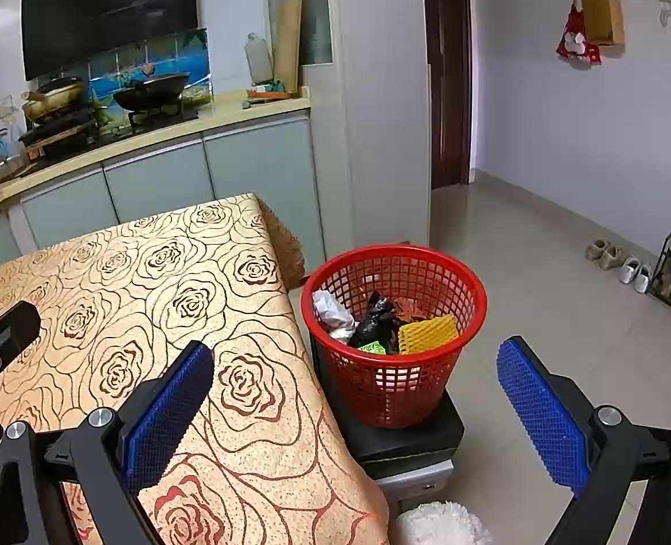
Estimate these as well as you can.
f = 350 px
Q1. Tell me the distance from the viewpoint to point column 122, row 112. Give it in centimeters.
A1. Close to 130.0cm.

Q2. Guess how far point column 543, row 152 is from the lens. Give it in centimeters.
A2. Depth: 175.8cm.

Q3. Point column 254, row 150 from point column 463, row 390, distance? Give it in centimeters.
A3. About 105.0cm, straight-line.

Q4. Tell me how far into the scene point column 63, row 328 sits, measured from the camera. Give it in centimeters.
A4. Estimated at 36.4cm.

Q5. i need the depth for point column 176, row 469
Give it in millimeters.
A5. Its depth is about 222mm.

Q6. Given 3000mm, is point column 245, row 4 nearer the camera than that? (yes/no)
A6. Yes.

